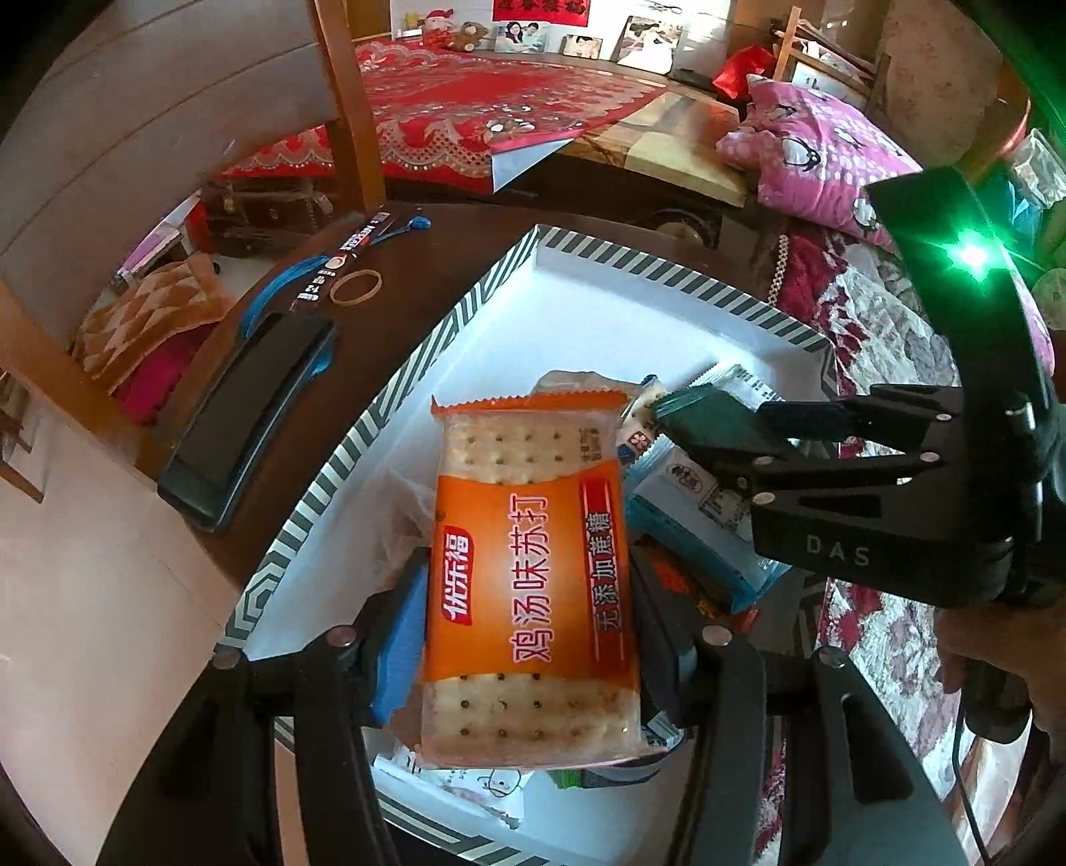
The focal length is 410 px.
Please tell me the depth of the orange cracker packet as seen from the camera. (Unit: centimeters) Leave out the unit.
9.3
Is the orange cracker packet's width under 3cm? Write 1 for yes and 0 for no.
0
